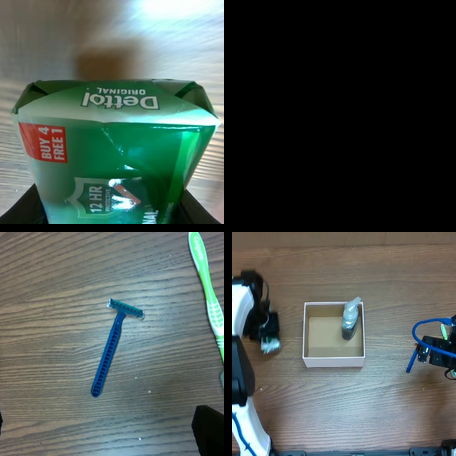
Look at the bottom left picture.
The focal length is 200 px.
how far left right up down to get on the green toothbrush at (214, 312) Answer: 12.1 cm right and 1.5 cm up, roughly.
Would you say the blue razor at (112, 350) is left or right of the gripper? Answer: Easy: right.
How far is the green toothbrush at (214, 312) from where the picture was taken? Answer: 20.2 cm, roughly.
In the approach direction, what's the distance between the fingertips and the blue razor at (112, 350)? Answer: 14.3 cm.
